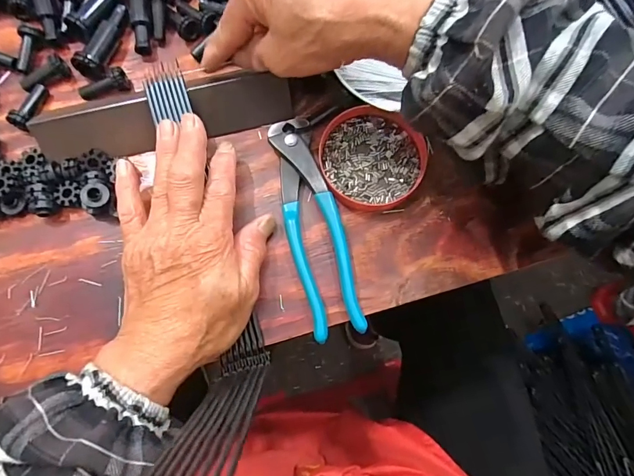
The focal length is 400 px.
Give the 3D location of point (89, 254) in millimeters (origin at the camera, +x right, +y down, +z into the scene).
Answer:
(-169, 12, 293)

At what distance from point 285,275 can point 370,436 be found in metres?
0.292

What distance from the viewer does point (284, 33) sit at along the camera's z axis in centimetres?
23.1

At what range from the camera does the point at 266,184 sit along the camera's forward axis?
0.307 m

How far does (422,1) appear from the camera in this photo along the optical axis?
0.203 m

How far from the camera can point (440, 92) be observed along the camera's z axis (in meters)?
0.197

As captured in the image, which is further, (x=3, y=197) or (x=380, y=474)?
(x=380, y=474)

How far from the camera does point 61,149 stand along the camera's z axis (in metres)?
0.300

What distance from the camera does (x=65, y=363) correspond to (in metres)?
0.273

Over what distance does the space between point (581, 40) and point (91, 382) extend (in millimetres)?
307

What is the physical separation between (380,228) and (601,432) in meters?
0.883

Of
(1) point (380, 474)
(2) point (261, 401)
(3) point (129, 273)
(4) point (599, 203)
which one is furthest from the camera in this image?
(2) point (261, 401)

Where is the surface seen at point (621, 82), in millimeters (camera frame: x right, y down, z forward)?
(141, -72, 184)

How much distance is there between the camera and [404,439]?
0.445 metres

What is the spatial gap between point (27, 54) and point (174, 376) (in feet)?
0.958

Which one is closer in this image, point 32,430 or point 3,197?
point 32,430

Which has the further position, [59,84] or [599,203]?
[59,84]

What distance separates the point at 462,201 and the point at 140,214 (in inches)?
9.27

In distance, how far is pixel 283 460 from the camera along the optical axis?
0.474 meters

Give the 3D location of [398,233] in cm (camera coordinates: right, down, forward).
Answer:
(6.2, -0.3, 29.7)

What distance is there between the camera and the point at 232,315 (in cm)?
25.1

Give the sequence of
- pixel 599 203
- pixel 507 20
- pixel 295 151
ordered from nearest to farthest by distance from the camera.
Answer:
1. pixel 507 20
2. pixel 599 203
3. pixel 295 151

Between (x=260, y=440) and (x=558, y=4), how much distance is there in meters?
0.515
